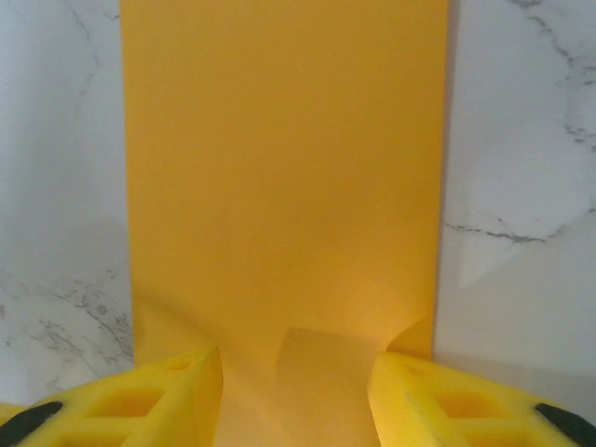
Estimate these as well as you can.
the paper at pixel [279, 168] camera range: 0.098 m
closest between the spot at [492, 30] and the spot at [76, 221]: the spot at [492, 30]
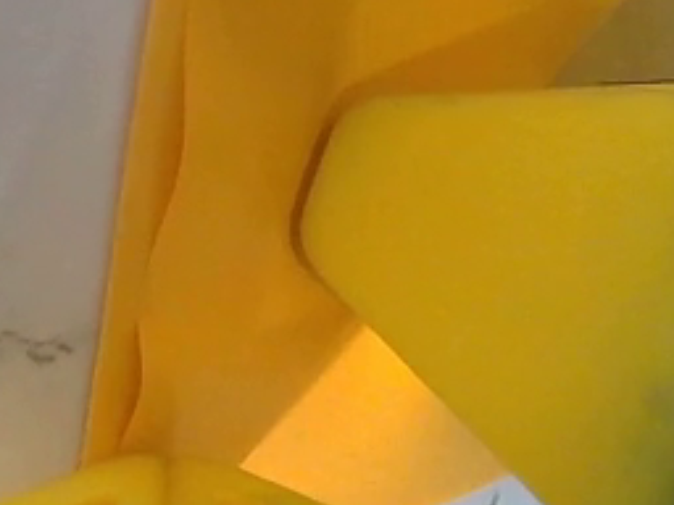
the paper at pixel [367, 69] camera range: 0.093 m
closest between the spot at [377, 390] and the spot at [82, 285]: the spot at [82, 285]
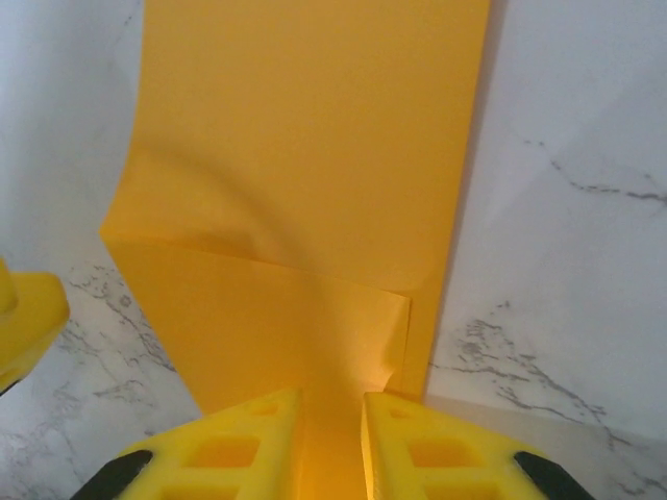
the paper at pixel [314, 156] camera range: 0.095 m
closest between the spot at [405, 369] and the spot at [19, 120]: the spot at [405, 369]
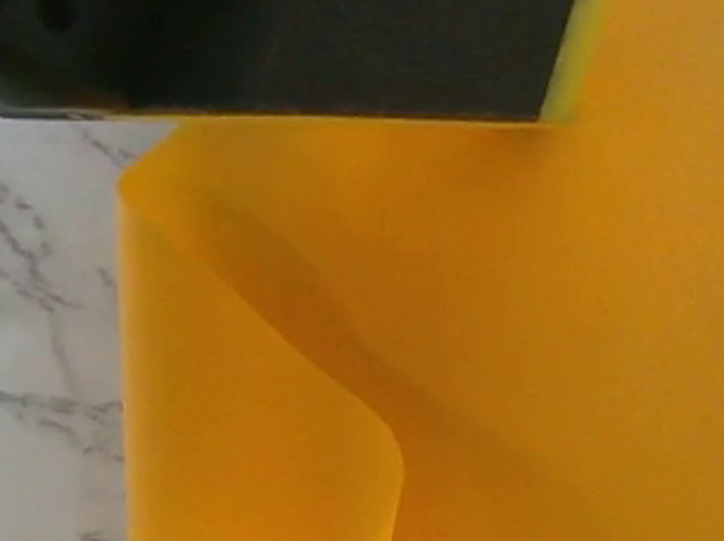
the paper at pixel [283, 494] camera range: 0.112 m
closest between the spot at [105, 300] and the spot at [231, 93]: the spot at [231, 93]
